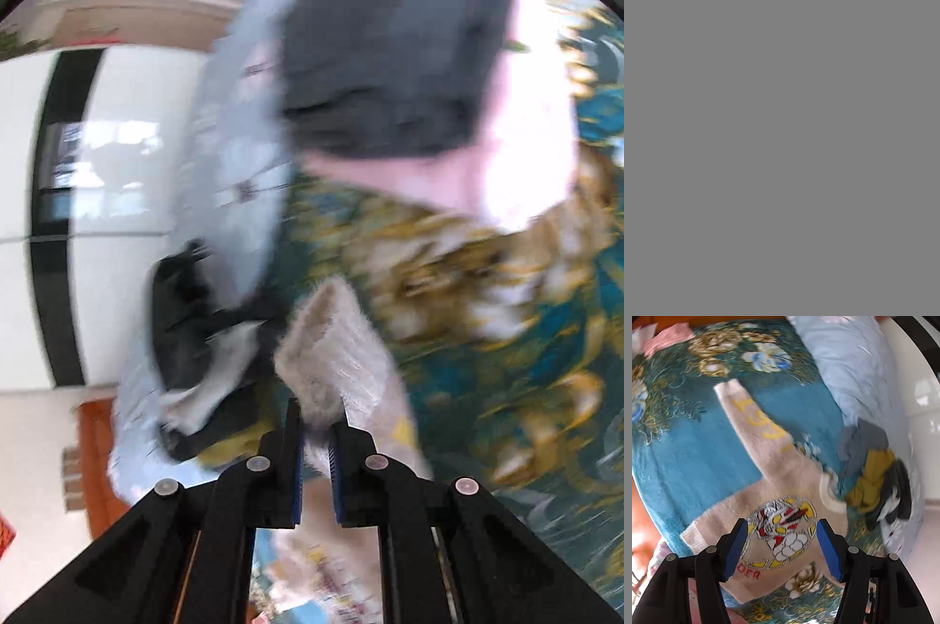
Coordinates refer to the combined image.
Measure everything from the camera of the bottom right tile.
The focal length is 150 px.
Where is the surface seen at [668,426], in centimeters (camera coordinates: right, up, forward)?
(-31.6, 12.6, 28.7)

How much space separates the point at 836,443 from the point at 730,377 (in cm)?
44.0

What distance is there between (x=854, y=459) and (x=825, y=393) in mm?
291

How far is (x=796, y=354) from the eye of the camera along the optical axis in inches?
18.94

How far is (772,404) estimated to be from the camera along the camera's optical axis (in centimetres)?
42.3

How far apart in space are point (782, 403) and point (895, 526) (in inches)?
37.31

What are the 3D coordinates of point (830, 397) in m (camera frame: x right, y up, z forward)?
(0.186, 0.304, 0.534)

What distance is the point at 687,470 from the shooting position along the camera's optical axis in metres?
0.309

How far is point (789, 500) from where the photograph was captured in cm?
40.5

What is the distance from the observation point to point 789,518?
40.1cm

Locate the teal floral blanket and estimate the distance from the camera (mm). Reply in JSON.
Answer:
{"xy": [688, 458], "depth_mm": 311}

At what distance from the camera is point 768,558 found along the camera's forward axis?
0.367m

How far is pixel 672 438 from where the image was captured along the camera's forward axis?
293mm

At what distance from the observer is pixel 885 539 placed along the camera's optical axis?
0.629 metres

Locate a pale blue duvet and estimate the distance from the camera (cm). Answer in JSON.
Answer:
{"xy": [853, 368], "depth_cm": 49.0}

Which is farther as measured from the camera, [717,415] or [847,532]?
[847,532]

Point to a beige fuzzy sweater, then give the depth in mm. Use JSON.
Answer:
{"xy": [778, 496], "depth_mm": 394}

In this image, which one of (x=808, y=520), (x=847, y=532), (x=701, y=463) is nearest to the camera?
(x=701, y=463)

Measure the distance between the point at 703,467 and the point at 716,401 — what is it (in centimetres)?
19.3

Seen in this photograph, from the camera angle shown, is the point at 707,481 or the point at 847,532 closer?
the point at 707,481
